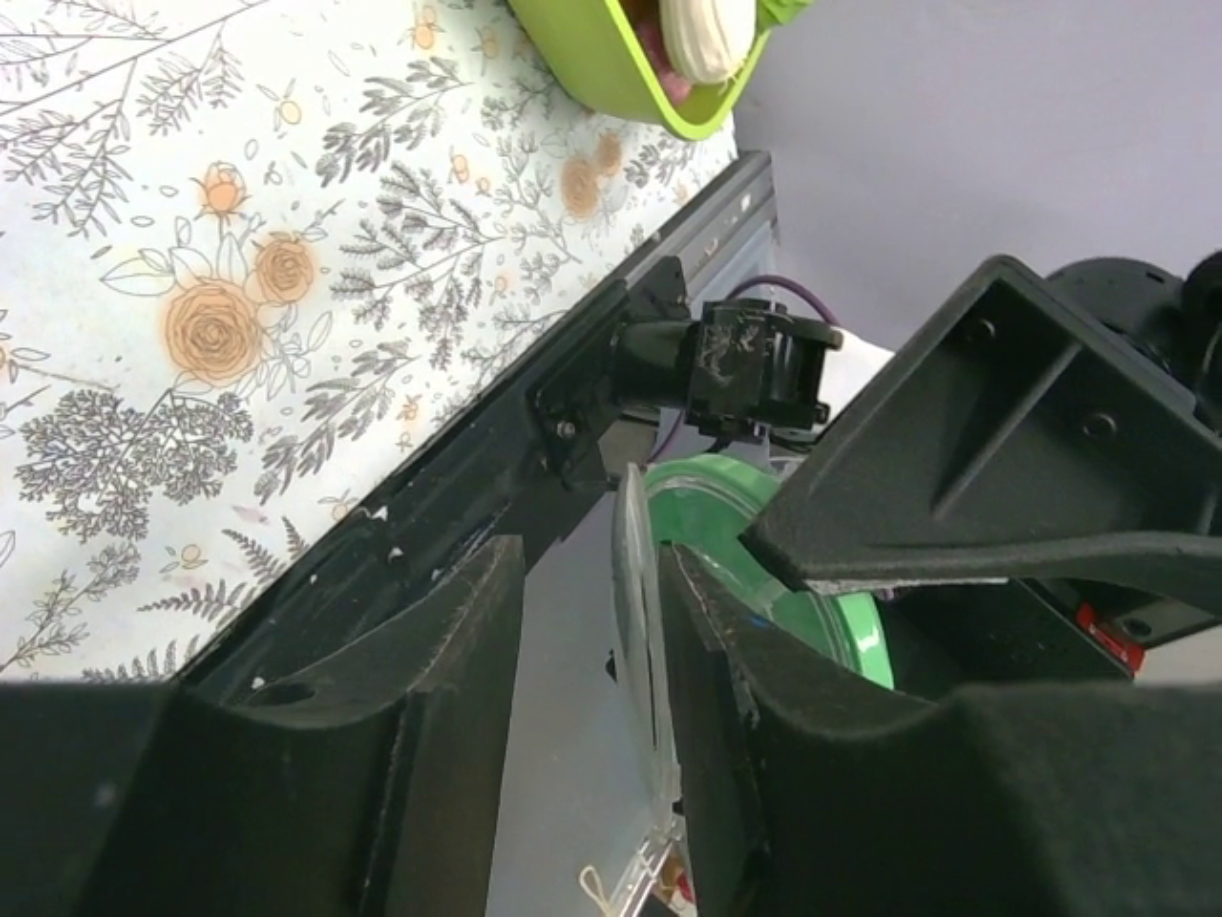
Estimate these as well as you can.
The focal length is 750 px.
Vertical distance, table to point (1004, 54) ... 199 mm
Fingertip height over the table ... 217 mm
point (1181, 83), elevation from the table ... 308 mm
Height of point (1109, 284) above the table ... 294 mm
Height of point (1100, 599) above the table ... 306 mm
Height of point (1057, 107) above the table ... 237 mm
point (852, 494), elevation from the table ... 263 mm
